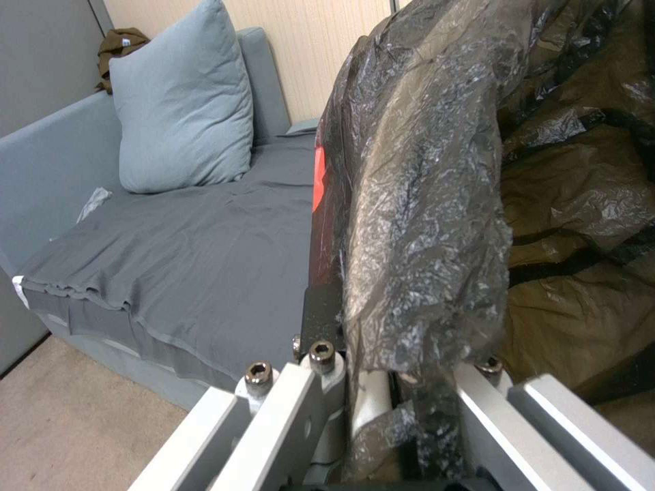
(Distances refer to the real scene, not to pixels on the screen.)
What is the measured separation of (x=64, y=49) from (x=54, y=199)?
1.533 feet

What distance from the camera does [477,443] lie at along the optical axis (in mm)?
78

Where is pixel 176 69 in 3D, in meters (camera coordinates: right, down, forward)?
(-0.457, -0.416, 1.008)

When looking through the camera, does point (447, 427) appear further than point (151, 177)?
No

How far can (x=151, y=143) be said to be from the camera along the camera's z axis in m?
1.07

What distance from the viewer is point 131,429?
84.1cm

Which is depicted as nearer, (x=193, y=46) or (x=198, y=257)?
(x=198, y=257)

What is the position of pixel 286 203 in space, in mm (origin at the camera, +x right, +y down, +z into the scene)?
(-89, -80, 766)

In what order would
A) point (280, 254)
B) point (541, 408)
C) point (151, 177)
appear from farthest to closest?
1. point (151, 177)
2. point (280, 254)
3. point (541, 408)

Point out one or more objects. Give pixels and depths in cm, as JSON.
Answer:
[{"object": "pale blue cushion", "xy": [181, 102], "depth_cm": 101.9}, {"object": "grey sofa", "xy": [170, 259], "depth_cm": 75.1}]

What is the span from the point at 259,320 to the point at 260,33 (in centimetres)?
79.6

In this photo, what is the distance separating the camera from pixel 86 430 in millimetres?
883

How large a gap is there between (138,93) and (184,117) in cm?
22.9

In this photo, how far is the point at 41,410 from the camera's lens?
99.0cm

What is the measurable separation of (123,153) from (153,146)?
205 mm

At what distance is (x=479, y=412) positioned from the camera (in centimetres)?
7.8

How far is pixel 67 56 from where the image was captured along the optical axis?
50.14 inches

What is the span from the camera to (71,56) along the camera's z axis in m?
1.28
